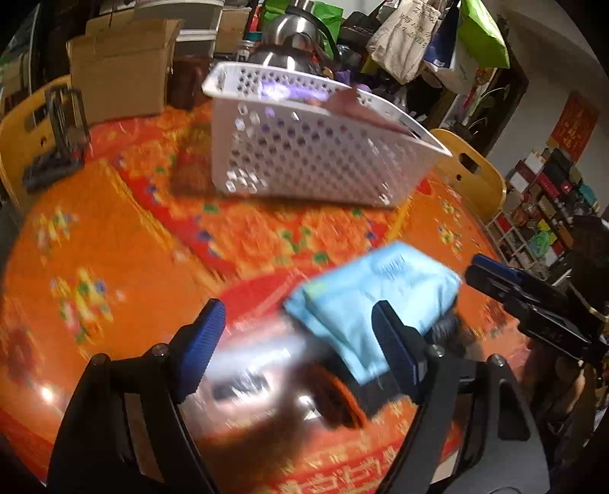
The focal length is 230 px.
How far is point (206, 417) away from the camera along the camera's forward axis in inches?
4.52

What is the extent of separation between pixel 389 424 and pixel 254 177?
10.78 inches

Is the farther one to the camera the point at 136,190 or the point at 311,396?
the point at 136,190

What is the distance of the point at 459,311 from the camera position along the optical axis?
24.7 cm

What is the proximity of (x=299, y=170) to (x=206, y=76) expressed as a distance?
34.8cm

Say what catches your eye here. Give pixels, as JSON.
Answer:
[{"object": "clear plastic bag", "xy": [251, 365]}]

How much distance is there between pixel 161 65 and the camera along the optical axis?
10.80 inches

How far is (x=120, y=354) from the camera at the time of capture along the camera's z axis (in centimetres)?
12.3

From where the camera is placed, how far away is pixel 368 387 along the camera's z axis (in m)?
0.133

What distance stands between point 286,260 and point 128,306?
0.505 ft

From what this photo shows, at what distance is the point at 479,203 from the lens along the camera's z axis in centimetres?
63.6

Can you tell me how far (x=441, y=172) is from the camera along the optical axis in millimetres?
566

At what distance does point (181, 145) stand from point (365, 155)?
0.265 m

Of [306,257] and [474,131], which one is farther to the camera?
[474,131]

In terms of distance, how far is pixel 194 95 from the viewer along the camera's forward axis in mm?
372

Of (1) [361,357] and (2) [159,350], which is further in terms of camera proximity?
(1) [361,357]

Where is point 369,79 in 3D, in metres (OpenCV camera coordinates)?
(0.364, -0.830, 0.963)

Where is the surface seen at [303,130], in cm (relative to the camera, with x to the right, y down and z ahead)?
(0.4, -9.8, 19.3)
